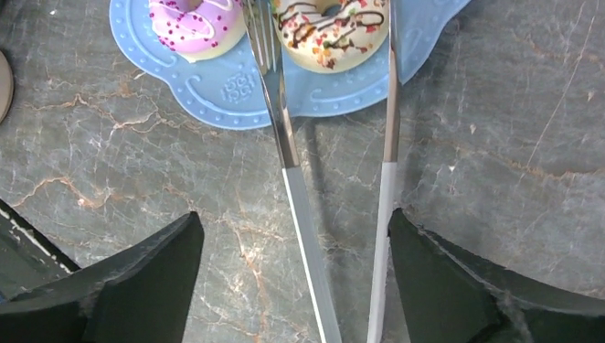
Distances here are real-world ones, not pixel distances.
distance from the point at 177,264 to the point at 567,54 is roughly 0.215 m
The distance between the lens and the point at 518,79 is 0.211 m.
Between the point at 357,277 and the point at 519,304, the one more in the foreground is the point at 519,304.
Of the point at 335,199 and the point at 177,264, the one in front from the camera's view is the point at 177,264.
As for the point at 501,303 and the point at 567,54, the farther away is the point at 567,54.
